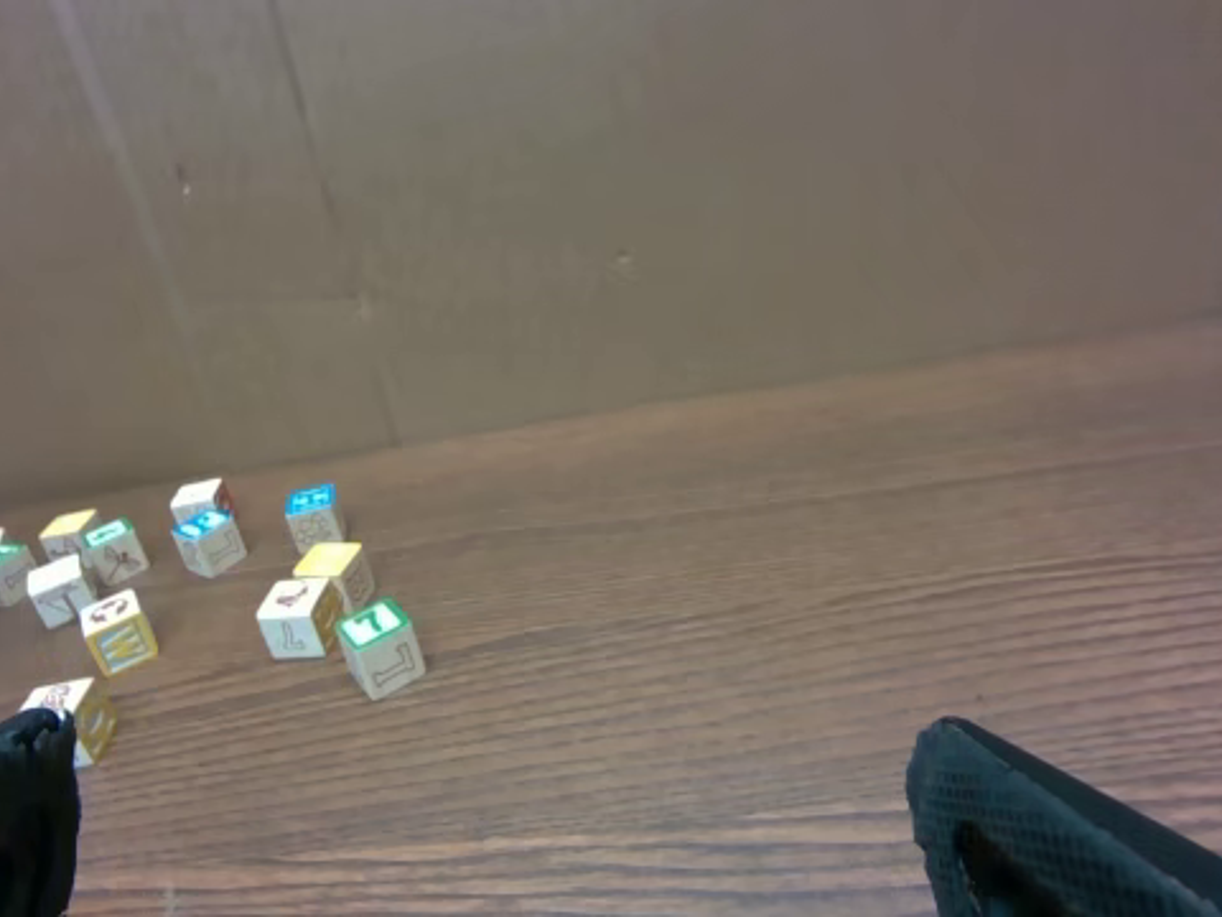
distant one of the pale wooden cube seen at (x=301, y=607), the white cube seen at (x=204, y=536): the white cube
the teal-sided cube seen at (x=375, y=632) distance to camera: 38.3 cm
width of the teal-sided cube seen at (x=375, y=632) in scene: 3.4 cm
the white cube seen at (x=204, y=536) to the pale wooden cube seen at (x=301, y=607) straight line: 13.4 cm
